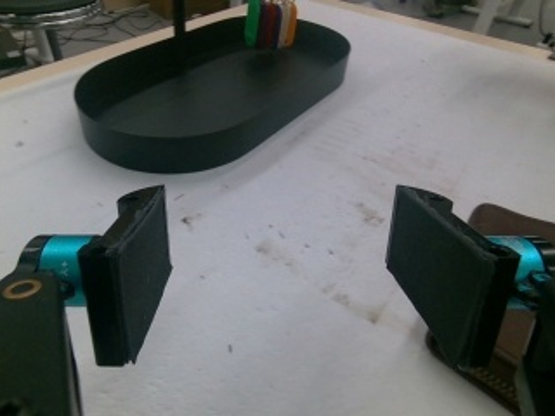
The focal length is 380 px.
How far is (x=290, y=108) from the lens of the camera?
0.313m

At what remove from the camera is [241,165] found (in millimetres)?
274

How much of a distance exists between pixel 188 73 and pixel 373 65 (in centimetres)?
20.8

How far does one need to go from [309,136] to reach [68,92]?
0.736ft

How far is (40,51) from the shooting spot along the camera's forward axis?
167.1 centimetres

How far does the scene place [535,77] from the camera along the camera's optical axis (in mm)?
446

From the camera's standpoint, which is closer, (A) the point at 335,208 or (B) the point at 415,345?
(B) the point at 415,345

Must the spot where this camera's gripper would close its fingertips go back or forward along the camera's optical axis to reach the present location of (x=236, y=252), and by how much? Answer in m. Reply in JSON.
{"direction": "forward", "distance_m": 0.100}

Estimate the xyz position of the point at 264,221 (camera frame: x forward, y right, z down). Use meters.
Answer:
(0.235, -0.009, 0.008)

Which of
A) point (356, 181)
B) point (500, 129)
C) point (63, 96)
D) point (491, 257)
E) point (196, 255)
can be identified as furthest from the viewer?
point (500, 129)

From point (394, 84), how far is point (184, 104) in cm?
21.8

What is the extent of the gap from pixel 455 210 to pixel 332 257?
0.328 ft

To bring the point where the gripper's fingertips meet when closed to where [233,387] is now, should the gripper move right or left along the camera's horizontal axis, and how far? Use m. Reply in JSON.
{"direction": "left", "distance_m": 0.019}

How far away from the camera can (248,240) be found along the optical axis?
22.1cm

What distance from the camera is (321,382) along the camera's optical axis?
0.166 m

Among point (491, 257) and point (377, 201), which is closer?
point (491, 257)

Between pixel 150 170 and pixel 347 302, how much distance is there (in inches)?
6.15

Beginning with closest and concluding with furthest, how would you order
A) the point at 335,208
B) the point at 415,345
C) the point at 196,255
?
the point at 415,345 → the point at 196,255 → the point at 335,208

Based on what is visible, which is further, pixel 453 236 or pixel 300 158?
pixel 300 158

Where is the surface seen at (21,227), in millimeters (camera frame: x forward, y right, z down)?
(209, -151, 12)

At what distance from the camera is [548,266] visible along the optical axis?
0.082 meters

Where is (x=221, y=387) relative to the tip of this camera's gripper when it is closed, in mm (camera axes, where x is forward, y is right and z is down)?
(45, -24, 69)

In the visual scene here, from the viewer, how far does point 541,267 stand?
8.1cm

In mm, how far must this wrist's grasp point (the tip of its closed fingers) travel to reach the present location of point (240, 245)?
107

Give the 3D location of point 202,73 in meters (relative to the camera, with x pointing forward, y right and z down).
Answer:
(0.380, -0.078, -0.138)

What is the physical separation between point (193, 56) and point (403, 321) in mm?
334

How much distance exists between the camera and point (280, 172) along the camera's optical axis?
0.890 feet
